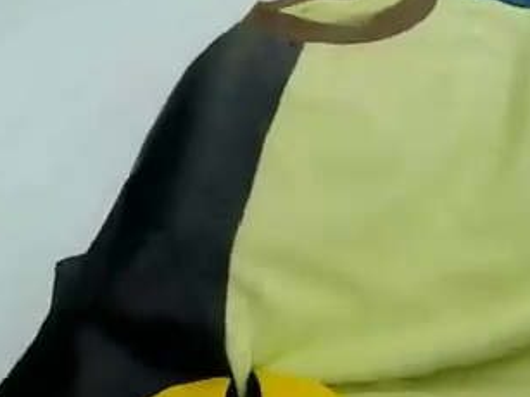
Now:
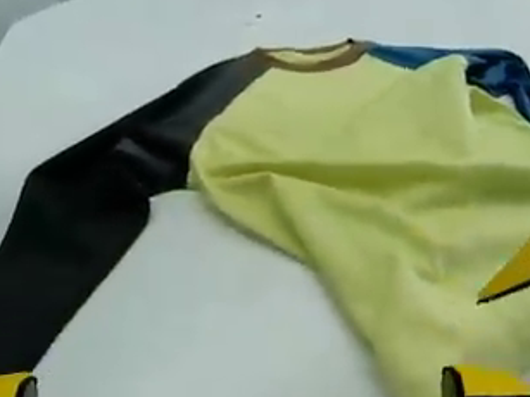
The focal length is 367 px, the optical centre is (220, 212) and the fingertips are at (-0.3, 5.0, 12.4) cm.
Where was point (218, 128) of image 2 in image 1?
[256, 251]
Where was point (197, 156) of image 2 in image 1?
[237, 349]
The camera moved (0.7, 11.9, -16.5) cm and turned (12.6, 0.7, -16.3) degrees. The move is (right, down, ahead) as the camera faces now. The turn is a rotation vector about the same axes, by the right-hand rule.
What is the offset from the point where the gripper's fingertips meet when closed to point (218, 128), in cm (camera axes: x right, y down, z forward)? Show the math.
In image 1: (256, 251)
Lens distortion: small
With the camera's turn undone = (256, 251) rotated by (-12.6, -0.7, 16.3) degrees = (228, 343)
Shift in y = 343 - 128 = 215 px
Pixels from centre = 343 - 212 = 131 px
Depth = (focal length * move down - pixels from centre * move ahead) / shift = (367 * 11.9 - 131 * (-16.5)) / 215 = (4367.3 - (-2161.5)) / 215 = 6528.8 / 215 = 30.4 cm
Right of the camera = (x - centre x) * depth / focal length = (218 - 220) * 30.4 / 367 = -0.2 cm
Down from the camera = (y - centre y) * depth / focal length = (128 - 212) * 30.4 / 367 = -7.0 cm
From the fingertips = (right, down, depth) - fingertips = (-0.2, -7.0, 30.4) - (-0.3, 5.0, 12.4) = (0.1, -12.0, 18.0) cm
Would the fingertips close on that exact spot? no
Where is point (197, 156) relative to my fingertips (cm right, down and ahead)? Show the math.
In image 1: (237, 349)
Lens distortion: small
With the camera's turn undone = (237, 349) rotated by (-12.6, -0.7, 16.3) degrees = (178, 448)
Shift in y = 448 - 156 = 292 px
Pixels from centre = 448 - 212 = 236 px
Depth = (focal length * move down - pixels from centre * move ahead) / shift = (367 * 11.9 - 236 * (-16.5)) / 292 = (4367.3 - (-3894)) / 292 = 8261.3 / 292 = 28.3 cm
Right of the camera = (x - centre x) * depth / focal length = (197 - 220) * 28.3 / 367 = -1.8 cm
Down from the camera = (y - centre y) * depth / focal length = (156 - 212) * 28.3 / 367 = -4.3 cm
From the fingertips = (right, down, depth) - fingertips = (-1.8, -4.3, 28.3) - (-0.3, 5.0, 12.4) = (-1.5, -9.3, 15.9) cm
Would the fingertips close on that exact spot? no
